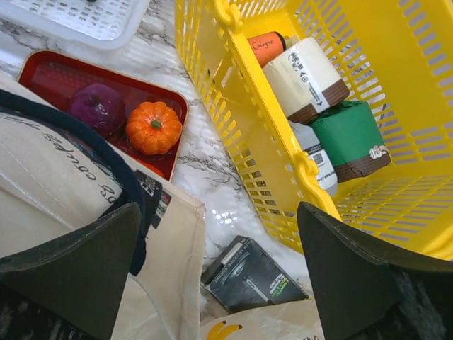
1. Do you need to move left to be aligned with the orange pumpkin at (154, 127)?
yes
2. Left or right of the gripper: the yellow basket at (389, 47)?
right
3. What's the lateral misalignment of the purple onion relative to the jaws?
16.9 cm to the left
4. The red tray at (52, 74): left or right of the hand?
left
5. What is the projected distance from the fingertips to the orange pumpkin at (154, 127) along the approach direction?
22.2 cm
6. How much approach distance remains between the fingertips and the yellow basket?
34.0 cm
